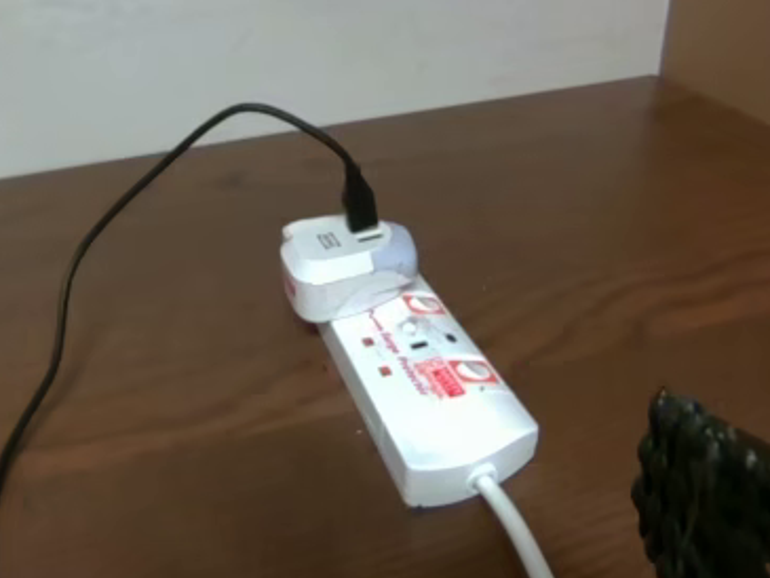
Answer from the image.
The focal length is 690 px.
Distance the end effector must still advance to draw level with the power strip located at x=450, y=422?
15.6 cm
Test item: indicate whether the power strip located at x=450, y=422 is located left or right of the gripper.
Right
